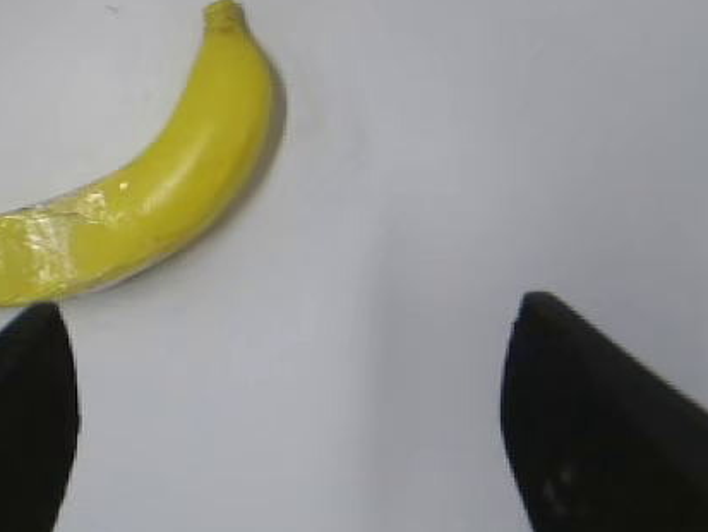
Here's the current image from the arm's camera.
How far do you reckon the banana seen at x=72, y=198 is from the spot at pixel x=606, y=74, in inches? The distance from the banana seen at x=72, y=198 to the spot at pixel x=606, y=74 is 7.4 in.
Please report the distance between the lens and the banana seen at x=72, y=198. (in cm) The estimated depth of the banana seen at x=72, y=198 from the camera is 27.6 cm.
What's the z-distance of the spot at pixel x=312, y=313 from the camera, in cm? In this image, the depth of the spot at pixel x=312, y=313 is roughly 30.9 cm.
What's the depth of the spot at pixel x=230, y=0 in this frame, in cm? The estimated depth of the spot at pixel x=230, y=0 from the camera is 28.2 cm.
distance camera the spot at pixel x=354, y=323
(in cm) From the lens, the spot at pixel x=354, y=323 is about 30.9 cm away.
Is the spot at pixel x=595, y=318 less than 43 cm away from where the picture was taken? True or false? True.
